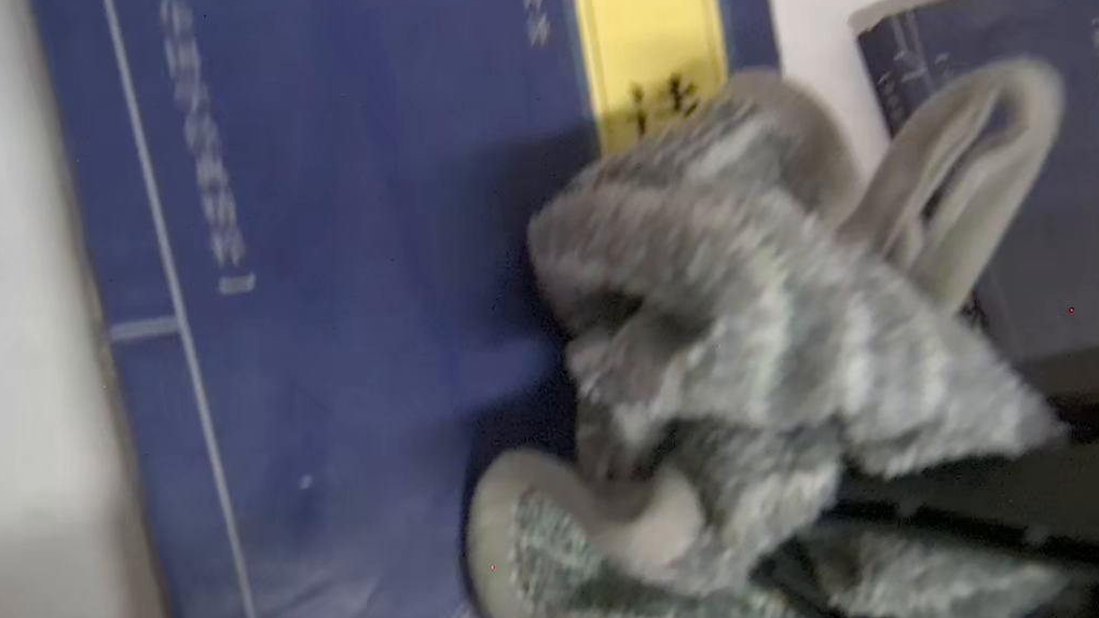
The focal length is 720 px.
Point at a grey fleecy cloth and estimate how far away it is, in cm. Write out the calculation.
Position in the image: (753, 292)
Edge pixels: (578, 421), (1056, 422)
Size in the image = sqrt((1056 - 578)**2 + (422 - 421)**2) = 478 px
Actual size ~ 6.7 cm
Distance from the camera = focal length * actual size / size in the image = 720 * 6.7 / 478 = 10.1 cm
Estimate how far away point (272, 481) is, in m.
0.104
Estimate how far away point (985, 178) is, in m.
0.113
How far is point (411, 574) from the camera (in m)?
0.114
